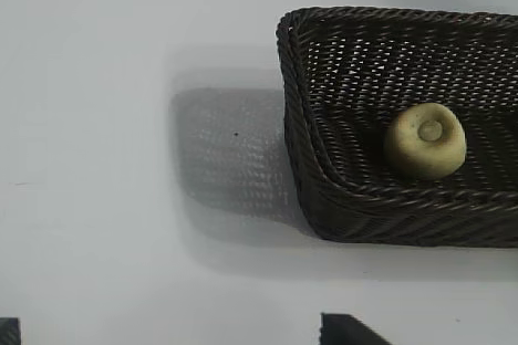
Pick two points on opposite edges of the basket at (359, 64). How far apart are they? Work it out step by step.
Actual span ≈ 18.7 cm
Edge pixels: (399, 9), (399, 243)
Apparent span = 243 − 9 = 234 px
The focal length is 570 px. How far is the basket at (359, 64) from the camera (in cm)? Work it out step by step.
Distance from the camera = focal length × actual span ÷ apparent span = 570 × 18.7 ÷ 234 = 45.6 cm
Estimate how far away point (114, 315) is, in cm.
38.8
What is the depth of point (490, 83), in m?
0.500
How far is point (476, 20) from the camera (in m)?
0.464
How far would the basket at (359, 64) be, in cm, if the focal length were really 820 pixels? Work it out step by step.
Distance from the camera = focal length × actual span ÷ apparent span = 820 × 18.7 ÷ 234 = 65.5 cm
